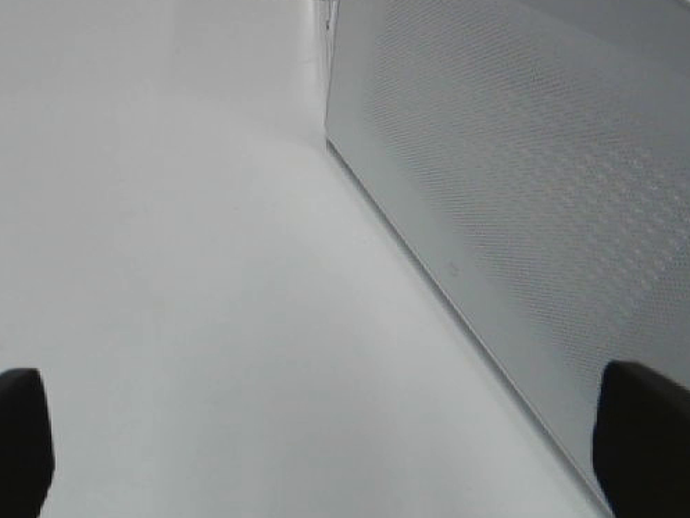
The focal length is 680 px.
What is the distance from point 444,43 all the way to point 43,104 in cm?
34.2

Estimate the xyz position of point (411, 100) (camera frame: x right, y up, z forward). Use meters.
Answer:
(0.039, 0.094, 0.404)

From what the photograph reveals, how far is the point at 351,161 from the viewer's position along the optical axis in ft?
1.653

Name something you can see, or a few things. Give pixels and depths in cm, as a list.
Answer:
- microwave door [539, 200]: 33.1 cm

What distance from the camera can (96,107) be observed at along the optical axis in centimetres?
54.1

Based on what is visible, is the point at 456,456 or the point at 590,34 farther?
the point at 456,456

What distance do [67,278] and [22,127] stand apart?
6.32 inches

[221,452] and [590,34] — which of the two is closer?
[590,34]

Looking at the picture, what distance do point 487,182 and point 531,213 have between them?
0.110 feet

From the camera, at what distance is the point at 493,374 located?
0.408m

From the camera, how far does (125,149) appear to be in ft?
1.675

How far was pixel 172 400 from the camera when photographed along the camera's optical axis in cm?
38.1

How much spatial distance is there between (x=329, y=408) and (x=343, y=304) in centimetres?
7.3

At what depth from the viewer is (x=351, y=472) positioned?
36.3 centimetres

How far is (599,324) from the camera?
0.322m

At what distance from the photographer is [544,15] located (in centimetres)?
29.1

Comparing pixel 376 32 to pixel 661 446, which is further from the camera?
pixel 376 32

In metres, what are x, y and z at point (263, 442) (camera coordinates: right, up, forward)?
(-0.044, -0.098, 0.370)
